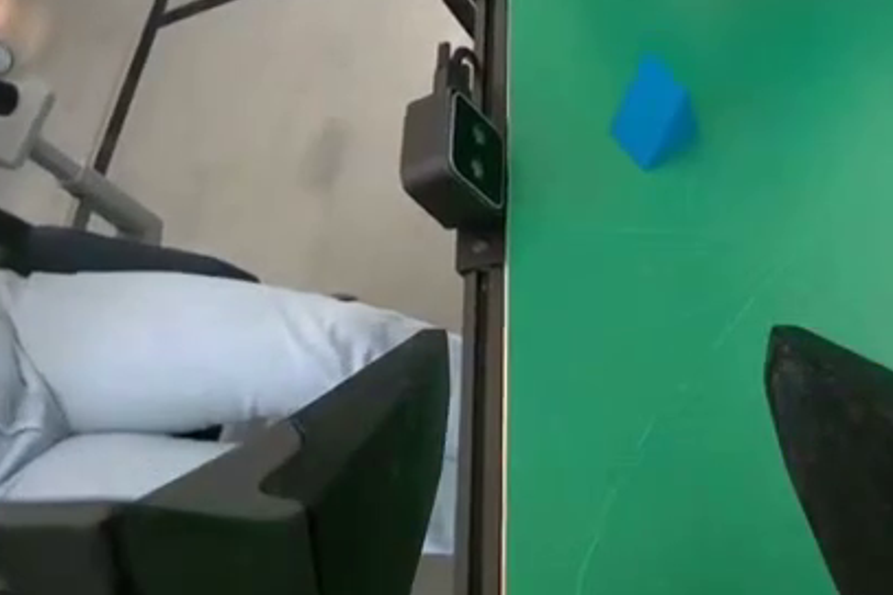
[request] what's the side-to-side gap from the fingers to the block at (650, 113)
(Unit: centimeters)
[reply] Just about 4 centimeters to the right.
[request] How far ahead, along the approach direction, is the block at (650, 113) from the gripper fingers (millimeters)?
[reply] Around 208 millimeters to go.
